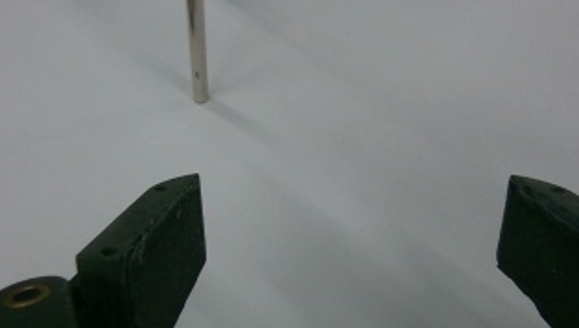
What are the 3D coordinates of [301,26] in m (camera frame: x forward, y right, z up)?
(0.191, 0.006, 0.065)

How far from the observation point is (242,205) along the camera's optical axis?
142mm

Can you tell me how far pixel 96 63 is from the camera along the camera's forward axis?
0.622 ft

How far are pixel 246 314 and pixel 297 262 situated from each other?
22 mm

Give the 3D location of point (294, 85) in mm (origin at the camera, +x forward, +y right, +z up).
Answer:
(172, 2, 33)

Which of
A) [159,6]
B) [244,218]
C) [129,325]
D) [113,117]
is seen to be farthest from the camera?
[159,6]

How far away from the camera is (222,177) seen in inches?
5.88

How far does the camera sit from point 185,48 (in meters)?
0.191

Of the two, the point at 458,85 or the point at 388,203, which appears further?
the point at 458,85

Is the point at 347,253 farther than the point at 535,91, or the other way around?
the point at 535,91

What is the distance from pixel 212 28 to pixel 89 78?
6.0cm

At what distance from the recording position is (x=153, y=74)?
18.2 centimetres

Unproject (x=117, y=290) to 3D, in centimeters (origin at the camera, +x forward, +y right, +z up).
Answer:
(6.1, -2.5, -1.9)

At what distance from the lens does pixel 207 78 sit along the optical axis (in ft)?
0.557

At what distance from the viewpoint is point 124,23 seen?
205mm

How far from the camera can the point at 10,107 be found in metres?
0.178

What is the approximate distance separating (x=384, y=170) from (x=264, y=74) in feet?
0.227

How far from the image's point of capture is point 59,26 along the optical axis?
0.206 metres

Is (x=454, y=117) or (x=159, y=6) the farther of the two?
(x=159, y=6)

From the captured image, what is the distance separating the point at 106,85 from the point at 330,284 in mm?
130

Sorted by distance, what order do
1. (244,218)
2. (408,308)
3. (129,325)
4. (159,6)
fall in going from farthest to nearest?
(159,6)
(244,218)
(408,308)
(129,325)

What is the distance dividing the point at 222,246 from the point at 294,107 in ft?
0.208

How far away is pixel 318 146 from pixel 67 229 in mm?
94
